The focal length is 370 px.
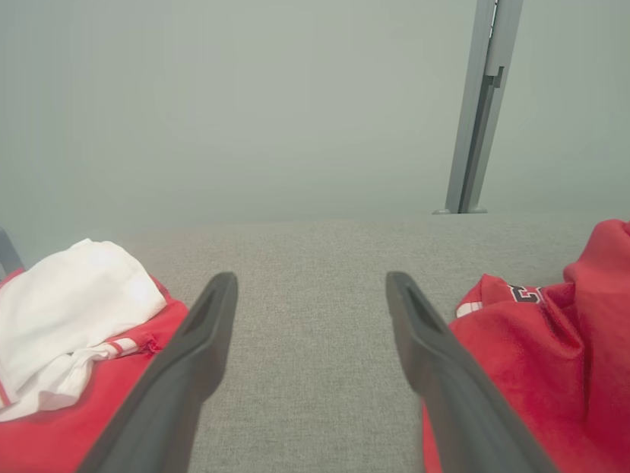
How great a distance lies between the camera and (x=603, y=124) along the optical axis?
0.683 metres

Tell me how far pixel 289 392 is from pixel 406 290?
0.169 meters

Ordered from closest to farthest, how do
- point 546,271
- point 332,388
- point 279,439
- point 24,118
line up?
point 279,439 → point 332,388 → point 546,271 → point 24,118

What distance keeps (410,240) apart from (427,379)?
1.117ft

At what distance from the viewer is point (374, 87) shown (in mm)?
657

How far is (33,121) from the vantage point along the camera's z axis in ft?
2.227

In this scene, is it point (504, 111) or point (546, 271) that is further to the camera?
point (504, 111)

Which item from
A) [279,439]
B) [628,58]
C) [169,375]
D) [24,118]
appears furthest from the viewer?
[24,118]

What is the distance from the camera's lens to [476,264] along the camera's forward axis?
34.9 cm

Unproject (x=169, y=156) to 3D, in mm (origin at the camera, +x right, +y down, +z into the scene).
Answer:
(-276, -151, 715)

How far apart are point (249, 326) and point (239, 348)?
0.023m

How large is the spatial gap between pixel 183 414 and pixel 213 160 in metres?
0.697

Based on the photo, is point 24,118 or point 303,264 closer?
point 303,264

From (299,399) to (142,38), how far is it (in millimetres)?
635

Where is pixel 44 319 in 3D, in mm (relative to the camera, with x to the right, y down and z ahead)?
(-188, 58, 254)

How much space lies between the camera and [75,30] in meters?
0.610

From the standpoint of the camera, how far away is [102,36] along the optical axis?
61.5cm

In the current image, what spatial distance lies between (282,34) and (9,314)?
1.811ft

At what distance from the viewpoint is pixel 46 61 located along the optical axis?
2.070ft

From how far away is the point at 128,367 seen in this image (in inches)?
9.50

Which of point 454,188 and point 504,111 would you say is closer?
point 504,111

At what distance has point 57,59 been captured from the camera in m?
0.630

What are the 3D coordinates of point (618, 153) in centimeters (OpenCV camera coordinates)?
(58.6, -16.1, 71.0)
